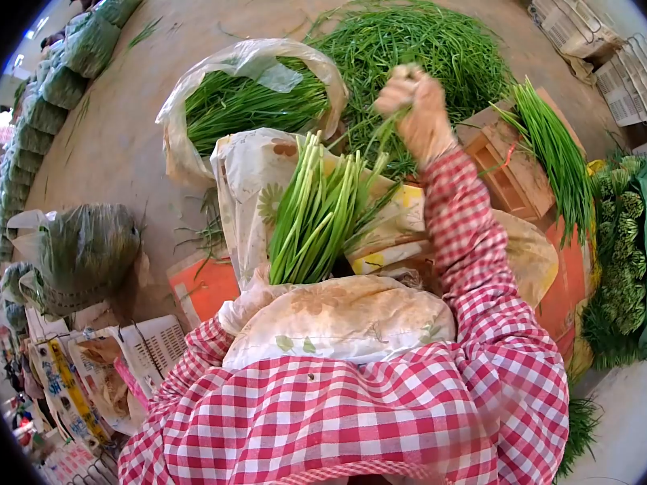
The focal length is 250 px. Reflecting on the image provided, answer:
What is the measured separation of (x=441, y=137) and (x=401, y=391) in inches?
10.12

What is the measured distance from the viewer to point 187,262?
34.14 inches

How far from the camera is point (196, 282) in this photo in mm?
850

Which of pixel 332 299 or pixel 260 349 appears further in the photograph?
pixel 332 299

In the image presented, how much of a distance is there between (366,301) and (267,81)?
66.5 cm

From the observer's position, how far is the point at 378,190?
49.4cm

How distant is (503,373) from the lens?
0.122 m

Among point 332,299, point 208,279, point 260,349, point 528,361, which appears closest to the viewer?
point 528,361

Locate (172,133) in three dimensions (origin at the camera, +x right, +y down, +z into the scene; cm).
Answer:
(-45.2, -32.1, 58.5)

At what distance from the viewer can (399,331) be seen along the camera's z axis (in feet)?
0.658

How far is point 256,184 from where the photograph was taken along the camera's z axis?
35.8 centimetres

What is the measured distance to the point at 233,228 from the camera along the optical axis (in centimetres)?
40.4

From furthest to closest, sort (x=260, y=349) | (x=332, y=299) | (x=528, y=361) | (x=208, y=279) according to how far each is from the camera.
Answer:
(x=208, y=279)
(x=332, y=299)
(x=260, y=349)
(x=528, y=361)

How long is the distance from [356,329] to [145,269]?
3.506ft

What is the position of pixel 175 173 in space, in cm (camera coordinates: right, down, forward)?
(-44.3, -20.4, 62.3)

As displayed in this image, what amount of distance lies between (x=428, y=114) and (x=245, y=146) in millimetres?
277

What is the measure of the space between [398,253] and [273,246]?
0.563ft

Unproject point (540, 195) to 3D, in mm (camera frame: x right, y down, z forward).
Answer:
(529, -118, 427)

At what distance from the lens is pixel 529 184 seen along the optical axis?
428 millimetres

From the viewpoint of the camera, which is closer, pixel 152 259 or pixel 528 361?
pixel 528 361

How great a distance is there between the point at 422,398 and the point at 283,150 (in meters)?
0.382

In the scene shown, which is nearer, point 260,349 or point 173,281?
point 260,349

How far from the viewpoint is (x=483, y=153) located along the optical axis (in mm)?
549
